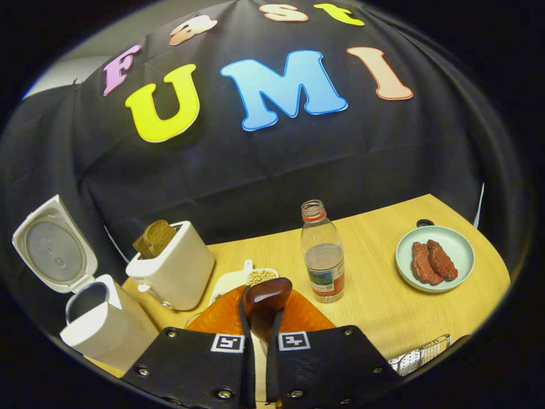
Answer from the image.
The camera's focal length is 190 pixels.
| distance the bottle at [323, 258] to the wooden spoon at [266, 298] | 15.7cm. |
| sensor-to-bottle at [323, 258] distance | 22.7cm. |
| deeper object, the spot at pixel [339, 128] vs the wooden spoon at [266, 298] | The spot at pixel [339, 128]. |
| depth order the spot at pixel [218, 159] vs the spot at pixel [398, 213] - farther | The spot at pixel [218, 159]. |
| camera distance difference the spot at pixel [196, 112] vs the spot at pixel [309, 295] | 16.6cm. |
